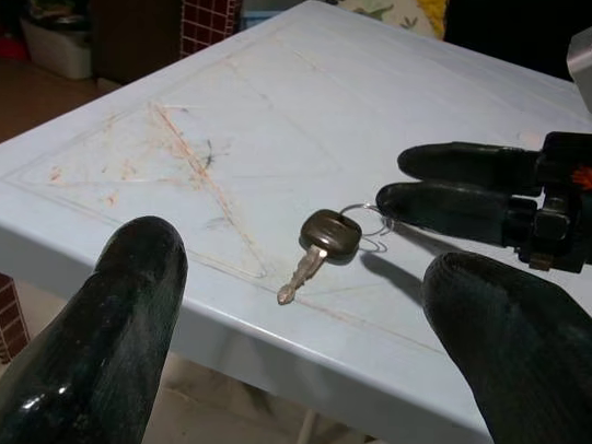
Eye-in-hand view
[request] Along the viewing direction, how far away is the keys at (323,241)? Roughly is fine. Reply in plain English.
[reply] Measured from the camera, the keys at (323,241) is 25 cm away.
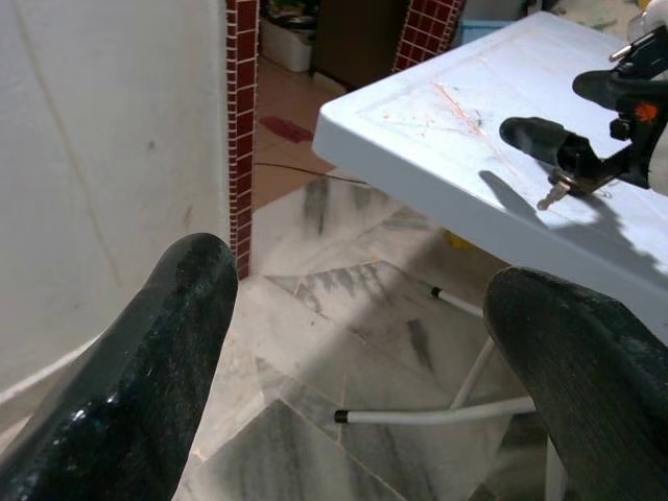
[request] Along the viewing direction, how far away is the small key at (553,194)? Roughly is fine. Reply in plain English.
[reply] Measured from the camera, the small key at (553,194) is 33 cm away.
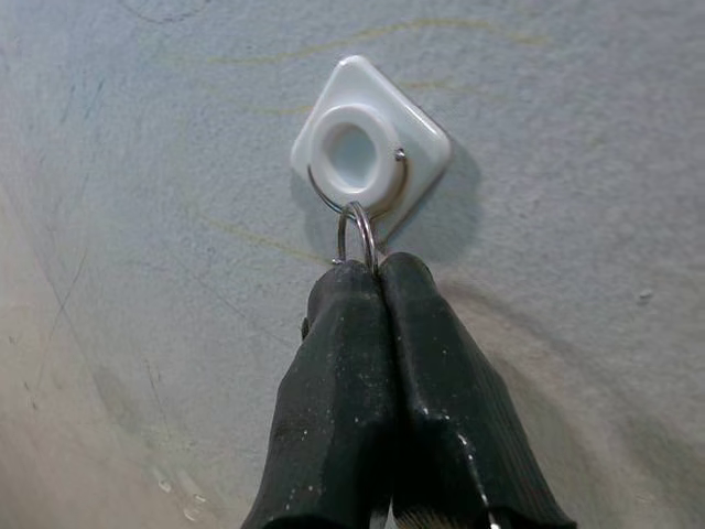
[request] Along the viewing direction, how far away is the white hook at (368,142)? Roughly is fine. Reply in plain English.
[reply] Measured from the camera, the white hook at (368,142) is 11 cm away.
